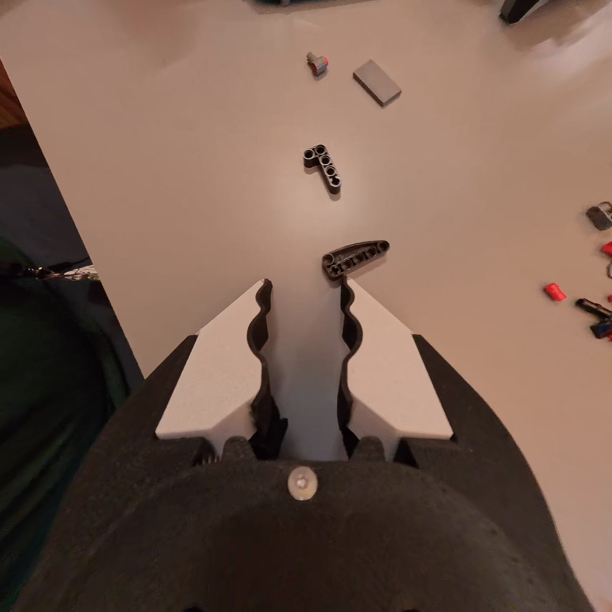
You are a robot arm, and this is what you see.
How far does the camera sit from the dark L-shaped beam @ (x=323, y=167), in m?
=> It's about 0.160 m away.
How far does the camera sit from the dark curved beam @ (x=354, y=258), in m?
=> It's about 0.154 m away.
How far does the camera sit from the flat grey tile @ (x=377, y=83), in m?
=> It's about 0.173 m away.
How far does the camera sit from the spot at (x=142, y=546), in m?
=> It's about 0.042 m away.
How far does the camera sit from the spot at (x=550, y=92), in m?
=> It's about 0.167 m away.
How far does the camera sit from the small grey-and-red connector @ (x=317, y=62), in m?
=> It's about 0.172 m away.
